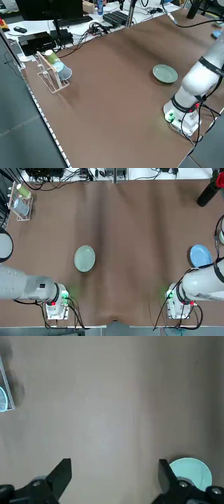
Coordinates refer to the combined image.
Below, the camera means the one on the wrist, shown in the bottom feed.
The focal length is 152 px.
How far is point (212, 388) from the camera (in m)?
0.57
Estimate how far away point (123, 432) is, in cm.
60.2
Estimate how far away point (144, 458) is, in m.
0.61
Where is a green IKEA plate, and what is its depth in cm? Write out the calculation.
Position in the image: (192, 471)
Endpoints: (172, 461), (212, 480)
Apparent size = sqrt((212 - 172)^2 + (480 - 461)^2) = 44 px
Actual size: about 16.9 cm
Depth = focal length * actual size / apparent size = 152 * 16.9 / 44 = 58.4 cm
